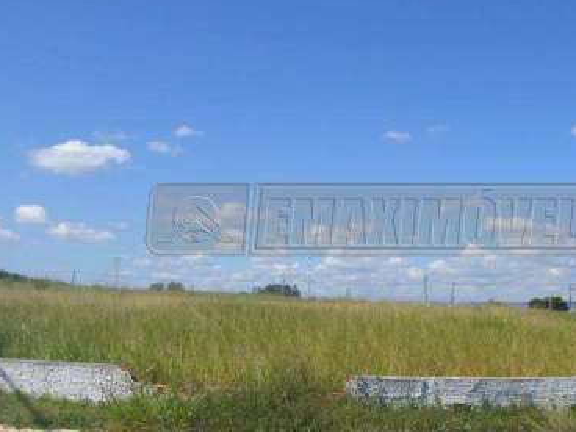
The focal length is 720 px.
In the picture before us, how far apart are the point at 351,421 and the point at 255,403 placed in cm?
122

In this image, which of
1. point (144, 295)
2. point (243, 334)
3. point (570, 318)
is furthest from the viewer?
point (144, 295)

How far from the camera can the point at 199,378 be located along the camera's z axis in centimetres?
990

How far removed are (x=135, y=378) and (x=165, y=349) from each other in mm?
1307

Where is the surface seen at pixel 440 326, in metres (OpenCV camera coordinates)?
(3.14, 2.28, 14.60)

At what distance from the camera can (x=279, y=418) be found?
8.09m

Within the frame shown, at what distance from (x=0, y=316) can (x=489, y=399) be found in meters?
9.57

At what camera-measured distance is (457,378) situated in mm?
9184

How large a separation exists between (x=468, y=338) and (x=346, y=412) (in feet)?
17.3

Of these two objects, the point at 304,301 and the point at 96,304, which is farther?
the point at 304,301

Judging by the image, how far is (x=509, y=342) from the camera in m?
12.5

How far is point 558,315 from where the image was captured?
1022 inches

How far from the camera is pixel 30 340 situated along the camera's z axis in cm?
1227

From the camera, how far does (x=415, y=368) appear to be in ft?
34.5

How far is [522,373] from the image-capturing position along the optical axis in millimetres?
10363

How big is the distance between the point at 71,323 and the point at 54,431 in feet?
16.7

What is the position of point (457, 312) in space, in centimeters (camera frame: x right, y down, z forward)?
(484, 276, 2019)

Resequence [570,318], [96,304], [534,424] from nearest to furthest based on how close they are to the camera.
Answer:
[534,424] → [96,304] → [570,318]

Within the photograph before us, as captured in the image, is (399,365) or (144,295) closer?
(399,365)

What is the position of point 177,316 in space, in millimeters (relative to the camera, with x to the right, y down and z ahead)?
(-2186, 2044, 14839)

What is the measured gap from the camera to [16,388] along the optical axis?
34.5 ft

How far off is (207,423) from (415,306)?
16.3 m

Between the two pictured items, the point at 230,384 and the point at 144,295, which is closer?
the point at 230,384
